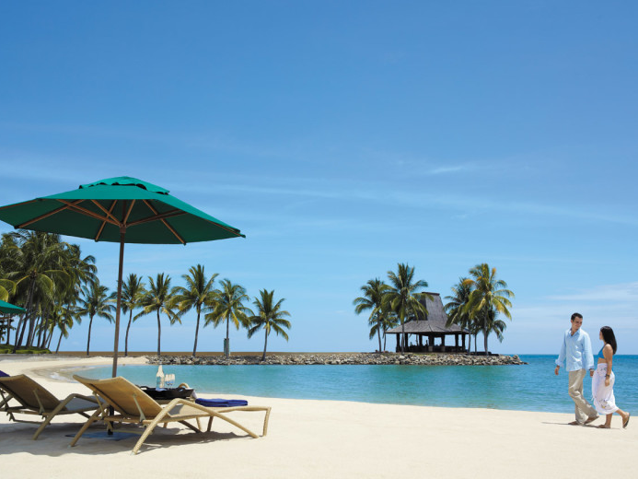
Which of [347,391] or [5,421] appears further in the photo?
[347,391]

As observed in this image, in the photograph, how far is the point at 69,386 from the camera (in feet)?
46.3

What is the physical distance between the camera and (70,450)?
4.38m

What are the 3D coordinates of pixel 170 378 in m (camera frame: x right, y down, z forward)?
(-1.49, 1.39, 5.30)

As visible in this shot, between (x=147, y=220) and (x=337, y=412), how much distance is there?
4.63 meters

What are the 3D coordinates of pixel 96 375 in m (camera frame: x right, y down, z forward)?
(-10.14, 6.19, 23.97)

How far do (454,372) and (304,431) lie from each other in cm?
2496

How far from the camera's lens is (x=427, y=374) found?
26.6 metres

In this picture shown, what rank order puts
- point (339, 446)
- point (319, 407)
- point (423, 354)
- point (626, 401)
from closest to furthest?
point (339, 446) → point (319, 407) → point (626, 401) → point (423, 354)

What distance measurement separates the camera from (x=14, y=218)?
525 cm

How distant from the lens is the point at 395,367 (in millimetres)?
36511

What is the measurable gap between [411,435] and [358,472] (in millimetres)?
2157

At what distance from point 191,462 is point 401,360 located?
38010 millimetres

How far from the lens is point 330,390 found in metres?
17.3

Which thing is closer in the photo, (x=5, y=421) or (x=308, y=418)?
(x=5, y=421)

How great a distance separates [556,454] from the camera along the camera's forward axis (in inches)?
186

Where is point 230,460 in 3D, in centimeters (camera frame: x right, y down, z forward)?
(-69, 173, 412)

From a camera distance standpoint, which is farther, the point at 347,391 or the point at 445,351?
the point at 445,351

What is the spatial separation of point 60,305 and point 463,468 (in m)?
40.4

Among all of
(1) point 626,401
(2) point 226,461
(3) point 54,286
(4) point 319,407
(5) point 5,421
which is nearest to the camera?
(2) point 226,461

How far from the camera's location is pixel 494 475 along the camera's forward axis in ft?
12.6

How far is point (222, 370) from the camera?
30406 millimetres

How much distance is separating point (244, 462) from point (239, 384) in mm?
15142
